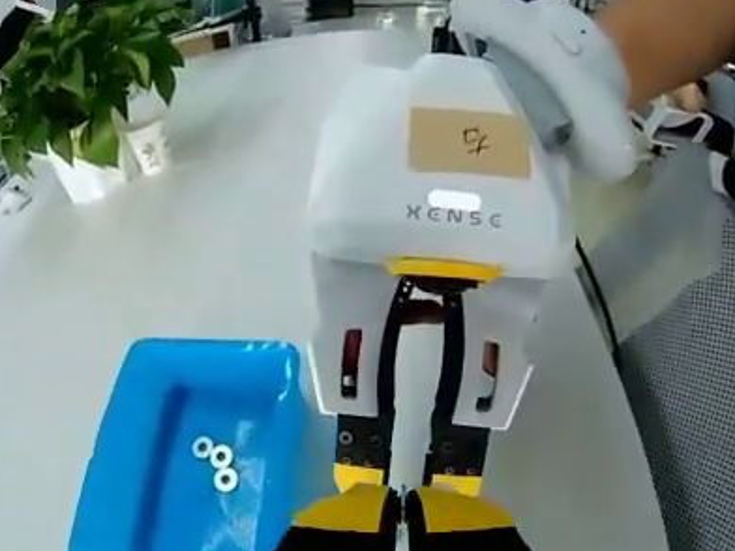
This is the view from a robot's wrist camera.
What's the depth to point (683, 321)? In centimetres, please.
approx. 23.4 cm
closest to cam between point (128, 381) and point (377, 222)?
point (377, 222)
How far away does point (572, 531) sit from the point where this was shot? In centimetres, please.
approx. 17.3 cm
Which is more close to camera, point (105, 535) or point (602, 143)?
point (602, 143)
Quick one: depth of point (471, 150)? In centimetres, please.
approx. 7.5 cm
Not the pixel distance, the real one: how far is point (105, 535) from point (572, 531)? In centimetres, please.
approx. 28.0 cm
